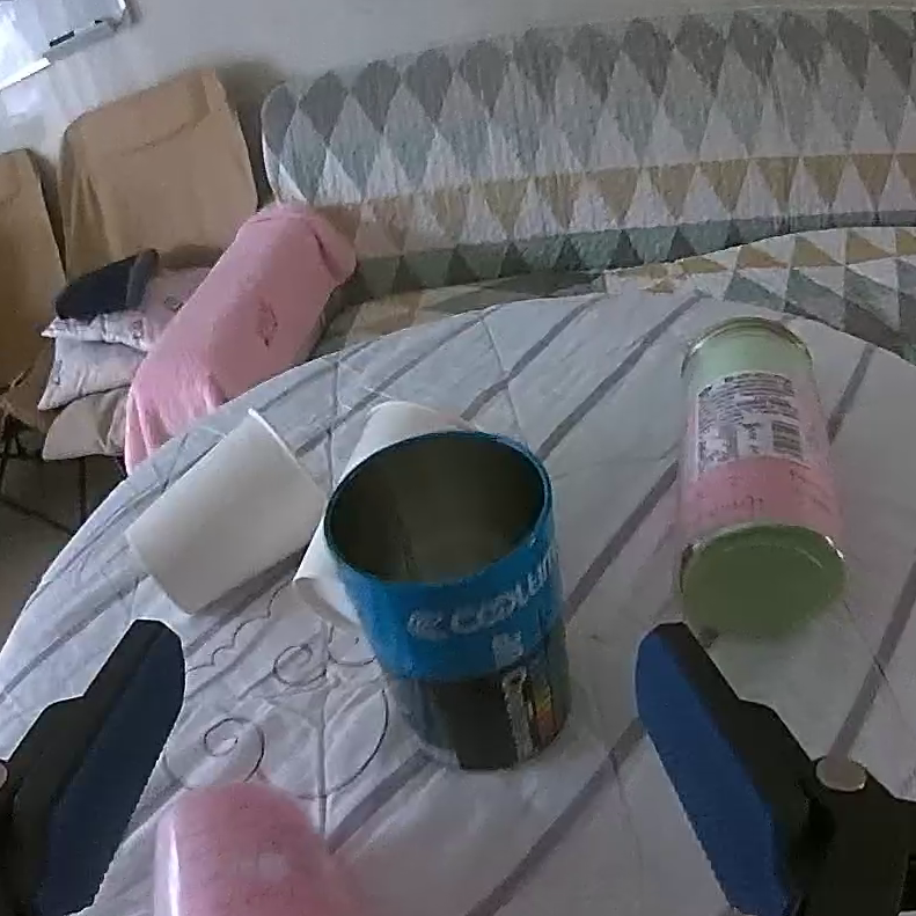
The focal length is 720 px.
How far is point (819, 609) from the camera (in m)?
0.23
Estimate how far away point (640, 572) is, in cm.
28.9
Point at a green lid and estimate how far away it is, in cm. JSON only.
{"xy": [769, 577], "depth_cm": 22.6}
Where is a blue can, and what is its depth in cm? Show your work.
Location: (441, 525)
Opposite edges: (356, 611), (560, 592)
Apparent span = √((560 - 356)² + (611 - 592)²) = 205 px
Physical span ≈ 5.9 cm
Depth = focal length · physical span / apparent span = 720 · 5.9 / 205 = 20.7 cm
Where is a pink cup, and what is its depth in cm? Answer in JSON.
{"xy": [255, 911], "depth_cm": 16.1}
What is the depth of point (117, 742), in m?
0.09
